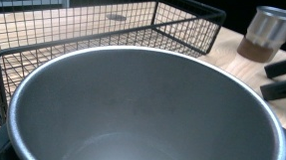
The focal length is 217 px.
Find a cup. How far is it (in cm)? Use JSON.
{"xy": [146, 135], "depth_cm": 12.6}
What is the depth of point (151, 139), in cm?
12.5
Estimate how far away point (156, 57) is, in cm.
10.3
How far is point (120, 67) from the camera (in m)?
0.105
